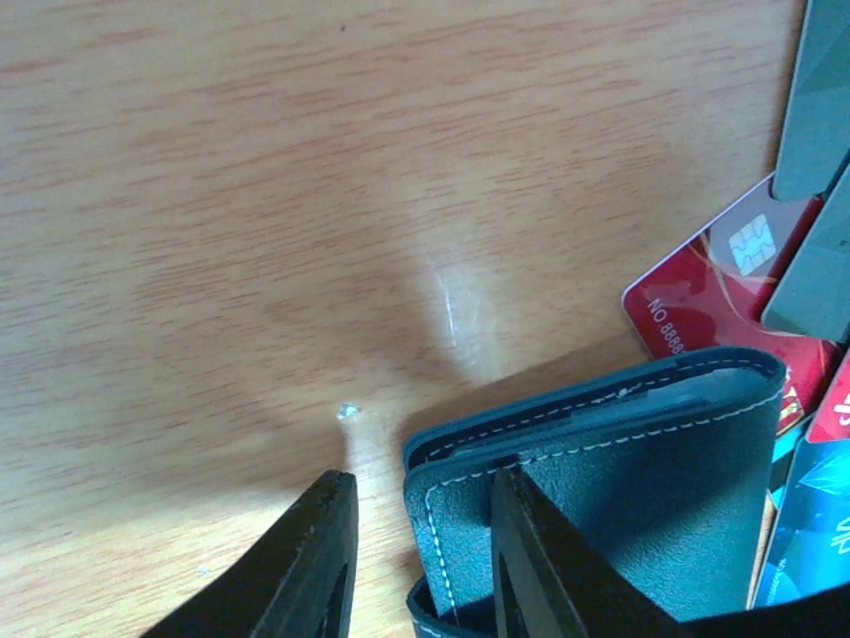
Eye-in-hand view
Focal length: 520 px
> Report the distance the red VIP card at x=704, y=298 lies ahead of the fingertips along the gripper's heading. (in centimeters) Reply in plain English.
The along-axis distance from the fingertips to the red VIP card at x=704, y=298 works out to 2.4cm.
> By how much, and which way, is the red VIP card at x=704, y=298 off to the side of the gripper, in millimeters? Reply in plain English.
With respect to the gripper tips, the lateral displacement of the red VIP card at x=704, y=298 is 55mm right.
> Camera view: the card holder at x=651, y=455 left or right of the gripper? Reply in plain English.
To grasp the card holder at x=651, y=455, the jaws have to slide right.
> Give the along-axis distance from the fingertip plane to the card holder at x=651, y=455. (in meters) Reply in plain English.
The axial distance from the jaws to the card holder at x=651, y=455 is 0.005m.
